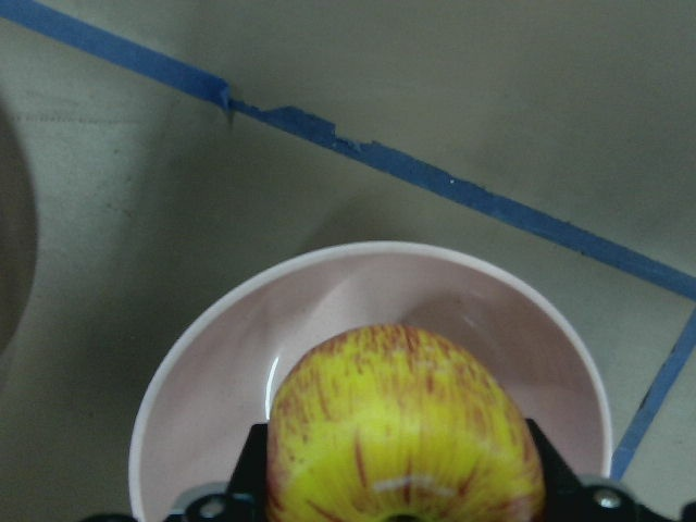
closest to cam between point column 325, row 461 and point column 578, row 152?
Point column 325, row 461
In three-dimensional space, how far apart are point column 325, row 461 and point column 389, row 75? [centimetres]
14.6 cm
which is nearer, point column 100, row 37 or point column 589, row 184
Point column 100, row 37
